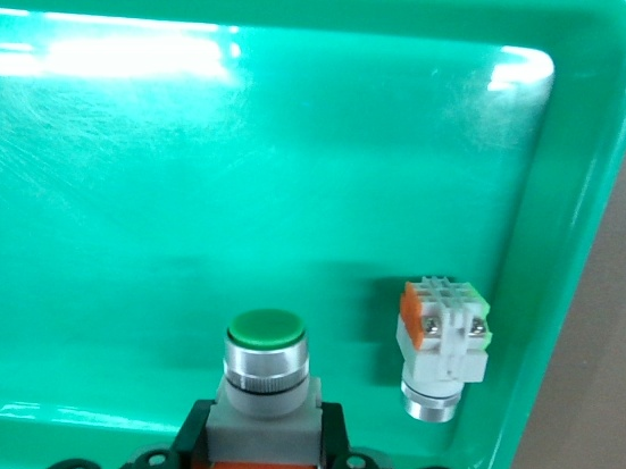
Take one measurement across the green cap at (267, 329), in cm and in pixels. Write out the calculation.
Physical size ≈ 2.4 cm
Opposite edges: (228, 329), (303, 329)
Size in the image = 303 - 228 = 75 px
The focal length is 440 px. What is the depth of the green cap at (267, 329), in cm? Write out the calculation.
Distance = focal length × physical size / size in the image = 440 × 2.4 / 75 = 14.1 cm
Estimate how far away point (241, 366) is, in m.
0.135
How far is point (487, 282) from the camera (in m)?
0.208
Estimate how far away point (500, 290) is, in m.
0.207
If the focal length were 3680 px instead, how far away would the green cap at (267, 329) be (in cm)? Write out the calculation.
Distance = focal length × physical size / size in the image = 3680 × 2.4 / 75 = 117.8 cm
